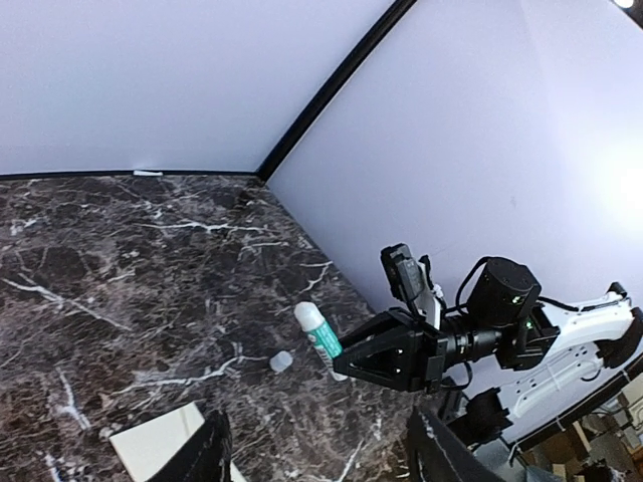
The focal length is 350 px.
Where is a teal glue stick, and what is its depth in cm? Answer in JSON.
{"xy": [315, 326], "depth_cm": 30.0}
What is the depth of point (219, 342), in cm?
43.9
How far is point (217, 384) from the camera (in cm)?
39.2
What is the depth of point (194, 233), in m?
0.564
